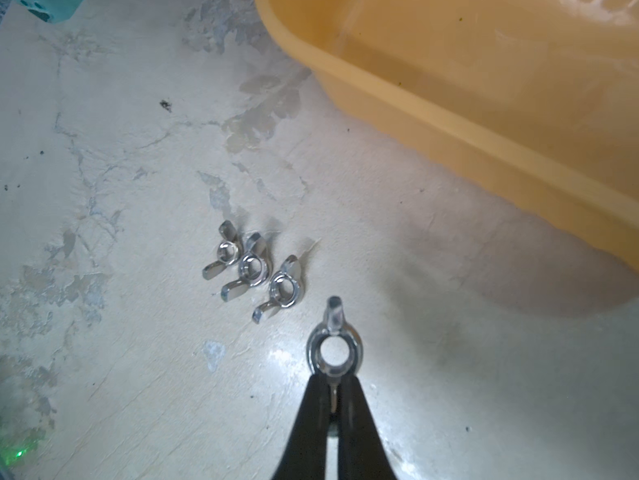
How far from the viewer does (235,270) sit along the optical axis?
0.601 feet

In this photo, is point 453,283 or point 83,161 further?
point 83,161

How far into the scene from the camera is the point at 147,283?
0.669 feet

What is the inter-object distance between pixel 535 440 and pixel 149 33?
1.171 ft

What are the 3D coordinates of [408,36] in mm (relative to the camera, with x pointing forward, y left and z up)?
(157, -52, 110)

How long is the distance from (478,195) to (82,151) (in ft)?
0.987

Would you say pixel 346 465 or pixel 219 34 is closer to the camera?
pixel 346 465

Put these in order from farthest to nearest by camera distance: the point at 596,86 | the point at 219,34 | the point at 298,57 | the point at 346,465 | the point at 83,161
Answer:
the point at 83,161 > the point at 219,34 > the point at 596,86 > the point at 298,57 > the point at 346,465

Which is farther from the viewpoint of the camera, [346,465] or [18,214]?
[18,214]

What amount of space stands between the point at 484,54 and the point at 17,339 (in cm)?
38.9

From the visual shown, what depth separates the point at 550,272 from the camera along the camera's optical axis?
12.8 cm

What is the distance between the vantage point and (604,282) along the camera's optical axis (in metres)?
0.121

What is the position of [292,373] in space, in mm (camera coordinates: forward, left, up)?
(163, 15, -72)

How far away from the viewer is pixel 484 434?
130mm

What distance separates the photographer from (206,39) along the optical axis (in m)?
0.212

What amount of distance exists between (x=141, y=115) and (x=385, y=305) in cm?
22.8

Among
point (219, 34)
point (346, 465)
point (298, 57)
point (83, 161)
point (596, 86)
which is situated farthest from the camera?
point (83, 161)

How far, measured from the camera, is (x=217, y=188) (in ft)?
0.636

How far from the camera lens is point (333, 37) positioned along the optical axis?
0.539 feet

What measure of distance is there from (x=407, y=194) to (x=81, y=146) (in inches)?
10.54

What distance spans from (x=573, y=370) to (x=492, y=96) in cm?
13.0

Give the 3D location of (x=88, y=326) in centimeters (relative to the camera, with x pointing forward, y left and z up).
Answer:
(21.7, 17.3, -6.1)

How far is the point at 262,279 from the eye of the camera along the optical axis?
17.2 cm
